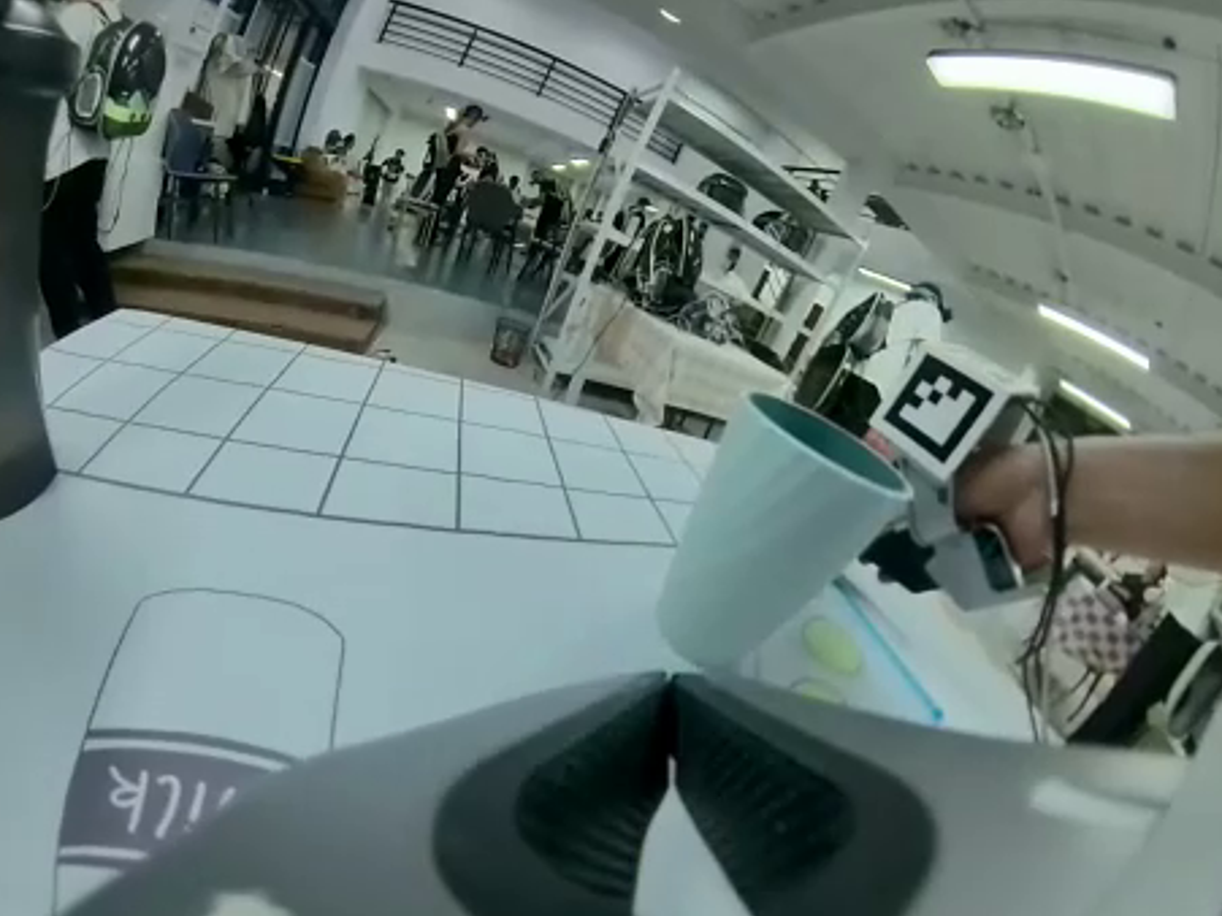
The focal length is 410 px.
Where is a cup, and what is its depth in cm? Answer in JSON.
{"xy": [776, 527], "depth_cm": 14.2}
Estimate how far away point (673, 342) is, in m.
1.262
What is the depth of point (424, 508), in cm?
19.8
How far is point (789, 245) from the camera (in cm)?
257.4
